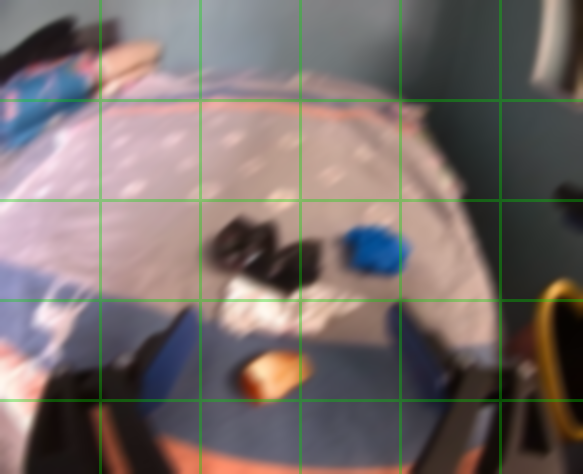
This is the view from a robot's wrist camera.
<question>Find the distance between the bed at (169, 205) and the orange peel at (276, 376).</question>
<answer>about 30.9 centimetres</answer>
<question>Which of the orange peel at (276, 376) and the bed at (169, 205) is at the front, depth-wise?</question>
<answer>the orange peel</answer>
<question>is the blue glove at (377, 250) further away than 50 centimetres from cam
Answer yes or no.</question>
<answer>no</answer>
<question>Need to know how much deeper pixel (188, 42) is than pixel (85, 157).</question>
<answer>about 84.4 centimetres</answer>
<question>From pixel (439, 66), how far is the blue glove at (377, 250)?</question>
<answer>about 156.2 centimetres</answer>
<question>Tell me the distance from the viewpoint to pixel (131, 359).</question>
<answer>about 6.6 centimetres</answer>
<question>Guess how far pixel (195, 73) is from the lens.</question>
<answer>about 130.7 centimetres</answer>
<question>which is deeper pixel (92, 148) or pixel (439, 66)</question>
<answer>pixel (439, 66)</answer>
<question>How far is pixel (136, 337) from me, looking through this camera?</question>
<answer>about 21.6 centimetres</answer>
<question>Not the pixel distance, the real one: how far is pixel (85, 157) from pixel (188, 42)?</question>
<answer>about 148.6 centimetres</answer>
